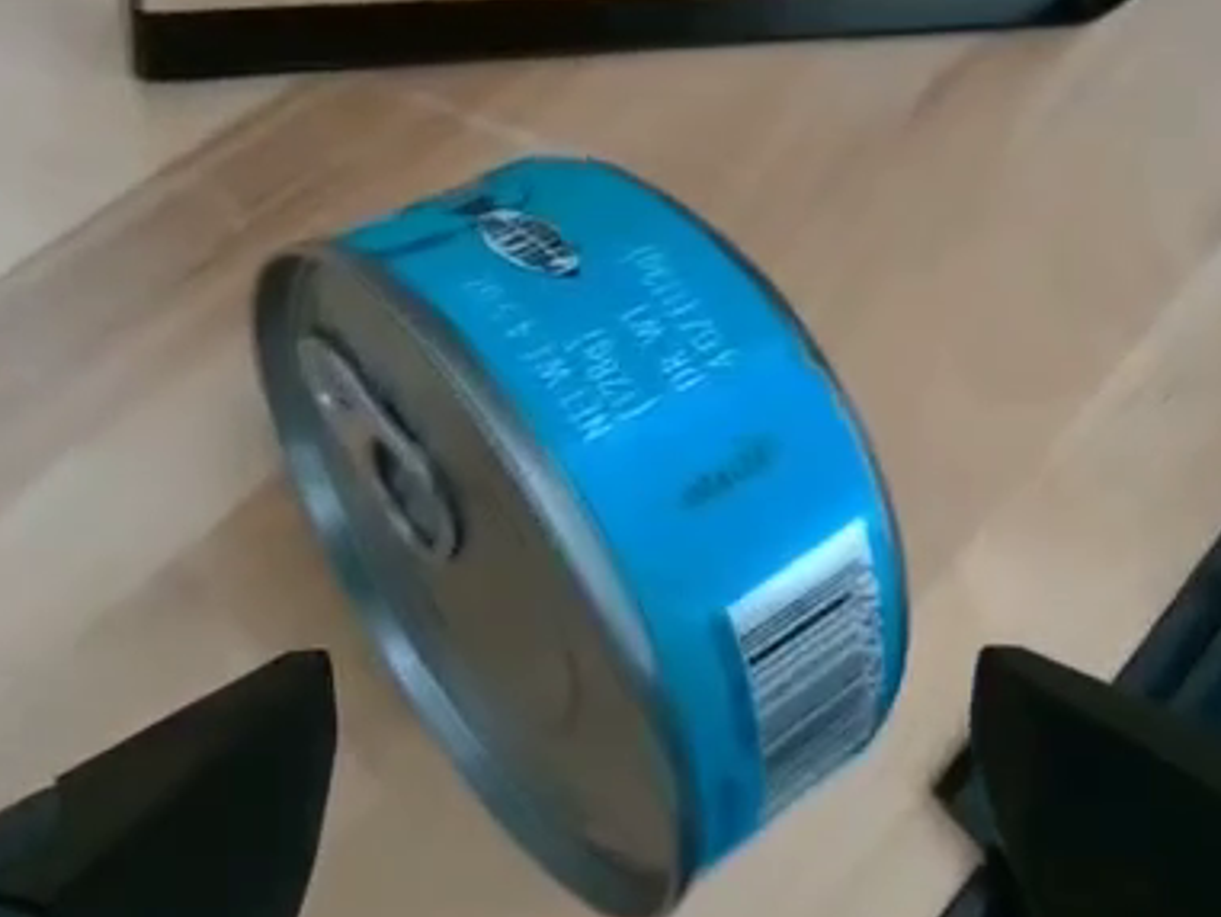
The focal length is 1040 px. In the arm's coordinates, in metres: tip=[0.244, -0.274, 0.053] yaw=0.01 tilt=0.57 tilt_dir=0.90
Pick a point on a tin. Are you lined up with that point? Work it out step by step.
Tin: at (581, 463)
Going straight down, the gripper lands at: (639, 703)
Offset right in the picture ≈ -0.015 m
Offset up in the picture ≈ 0.022 m
Picture right, in the arm's axes = (cos(yaw), sin(yaw)) = (cos(0.01), sin(0.01)) = (1.000, 0.010)
Picture up, in the arm's axes = (-sin(yaw), cos(yaw)) = (-0.010, 1.000)
Move = offset right * picture right + offset up * picture up = -0.015 * (1.000, 0.010) + 0.022 * (-0.010, 1.000) = (-0.015, 0.022) m
Goal = tip + move = (0.244, -0.274) + (-0.015, 0.022) = (0.229, -0.252) m
Length of the move = sqrt((-0.015)^2 + 0.022^2) = 0.027 m
Lined up (within 0.02 m)? 0.027 >= 0.02, so no
